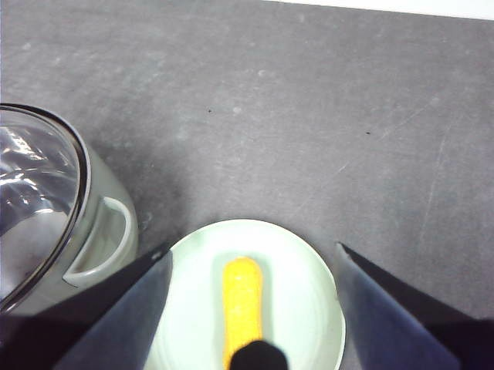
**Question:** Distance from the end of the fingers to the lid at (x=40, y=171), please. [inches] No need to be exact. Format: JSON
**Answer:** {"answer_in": 13}

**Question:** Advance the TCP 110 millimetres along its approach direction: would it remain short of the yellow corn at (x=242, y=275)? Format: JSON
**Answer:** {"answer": true}

